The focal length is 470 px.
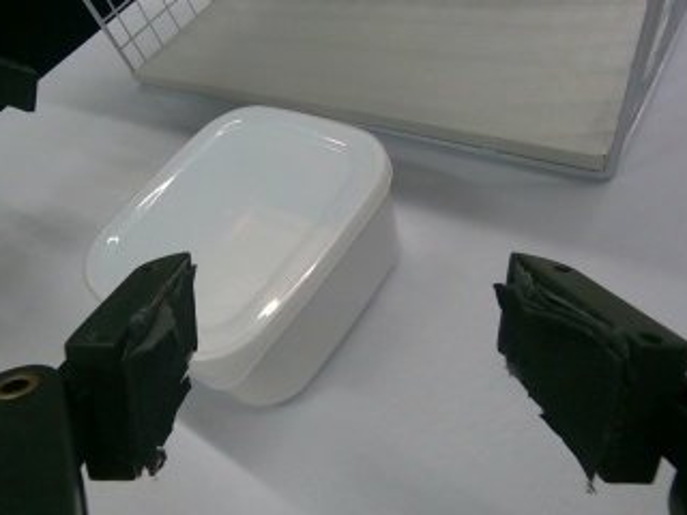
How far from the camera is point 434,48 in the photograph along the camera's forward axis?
31.5 centimetres

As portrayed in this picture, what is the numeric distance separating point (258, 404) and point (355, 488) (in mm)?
52

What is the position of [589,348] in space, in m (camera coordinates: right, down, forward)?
(0.038, 0.014, 0.076)

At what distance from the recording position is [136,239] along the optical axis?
0.669 ft

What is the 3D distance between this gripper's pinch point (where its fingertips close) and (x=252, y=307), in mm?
64

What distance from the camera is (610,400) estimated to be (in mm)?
72

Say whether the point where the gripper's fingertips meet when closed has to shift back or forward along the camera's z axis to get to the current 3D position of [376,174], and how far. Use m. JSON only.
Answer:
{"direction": "forward", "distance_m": 0.077}

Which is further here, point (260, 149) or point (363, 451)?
point (260, 149)

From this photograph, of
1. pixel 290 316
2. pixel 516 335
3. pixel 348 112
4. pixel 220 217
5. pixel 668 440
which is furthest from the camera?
pixel 348 112

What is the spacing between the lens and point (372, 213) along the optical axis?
190 millimetres

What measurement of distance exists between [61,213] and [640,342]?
0.379 m

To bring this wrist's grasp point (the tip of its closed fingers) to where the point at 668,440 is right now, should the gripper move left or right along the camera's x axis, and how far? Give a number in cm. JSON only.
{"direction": "right", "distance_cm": 4.7}

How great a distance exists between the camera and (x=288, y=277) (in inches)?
6.72

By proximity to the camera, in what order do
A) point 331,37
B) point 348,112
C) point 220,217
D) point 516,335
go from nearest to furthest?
1. point 516,335
2. point 220,217
3. point 348,112
4. point 331,37

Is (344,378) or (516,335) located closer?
(516,335)

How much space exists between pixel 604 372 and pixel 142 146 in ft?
1.223

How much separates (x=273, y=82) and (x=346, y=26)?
75 millimetres

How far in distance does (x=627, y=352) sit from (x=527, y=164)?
205 millimetres

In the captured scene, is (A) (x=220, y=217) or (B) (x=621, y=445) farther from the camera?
(A) (x=220, y=217)

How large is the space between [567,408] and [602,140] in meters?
0.194

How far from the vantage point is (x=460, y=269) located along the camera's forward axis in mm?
230

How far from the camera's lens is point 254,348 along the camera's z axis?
0.537ft

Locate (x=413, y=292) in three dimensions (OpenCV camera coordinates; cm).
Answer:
(3.3, 1.7, 22.9)

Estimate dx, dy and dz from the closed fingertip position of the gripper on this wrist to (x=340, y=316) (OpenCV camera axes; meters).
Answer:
(-0.002, 0.021, 0.103)

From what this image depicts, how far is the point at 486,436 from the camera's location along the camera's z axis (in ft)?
0.607

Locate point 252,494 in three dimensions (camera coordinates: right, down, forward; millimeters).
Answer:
(-38, 99, 191)

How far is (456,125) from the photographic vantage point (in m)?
0.267
